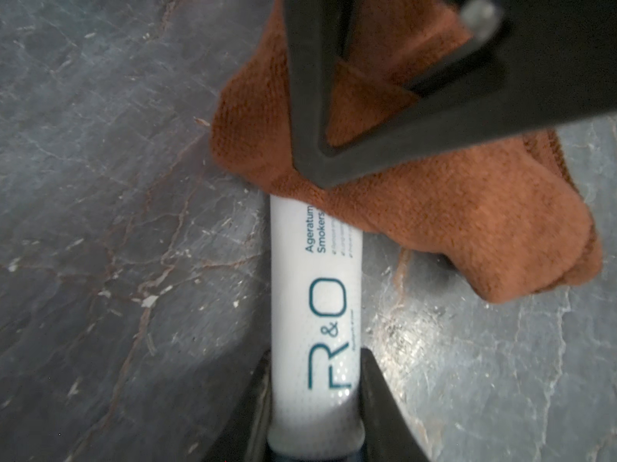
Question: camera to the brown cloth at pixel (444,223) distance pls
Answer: around 3.2 inches

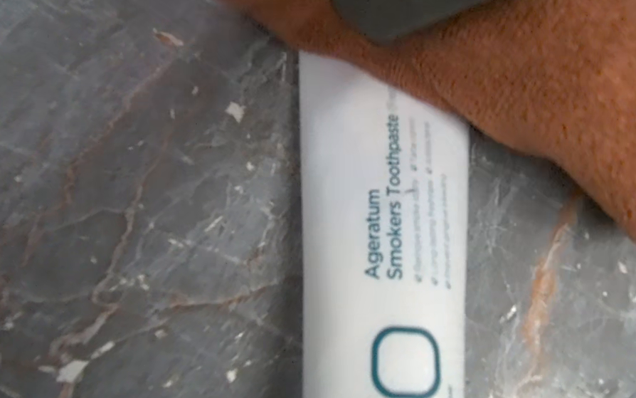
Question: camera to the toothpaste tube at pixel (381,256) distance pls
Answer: around 3.5 inches

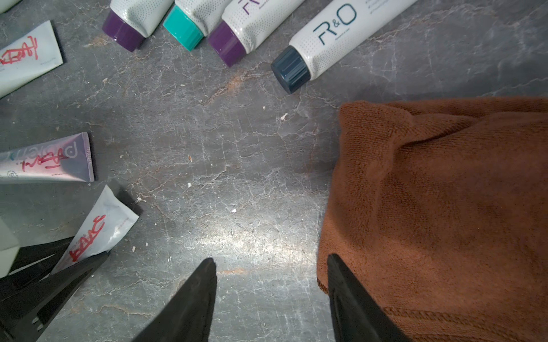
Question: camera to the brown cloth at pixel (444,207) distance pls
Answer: around 4.9 inches

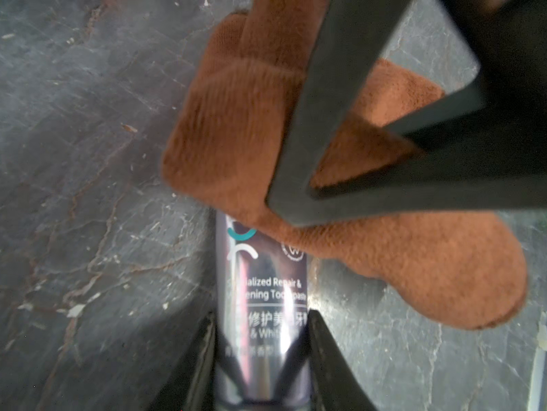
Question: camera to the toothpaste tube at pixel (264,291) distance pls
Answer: around 3.3 inches

